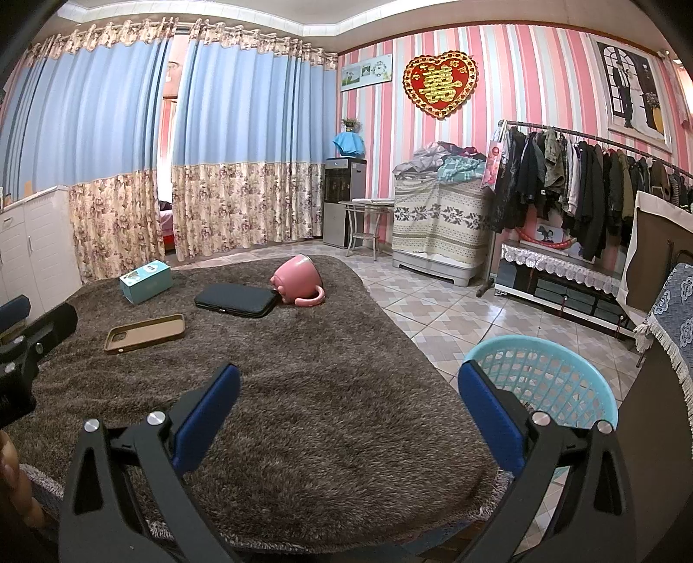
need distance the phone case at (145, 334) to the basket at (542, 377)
0.66 m

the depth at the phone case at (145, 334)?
0.33 m

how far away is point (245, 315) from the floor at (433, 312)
1.36 m

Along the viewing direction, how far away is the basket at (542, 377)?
0.35 m

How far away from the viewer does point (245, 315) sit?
0.41 m

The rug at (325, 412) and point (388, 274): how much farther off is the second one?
1.95 m

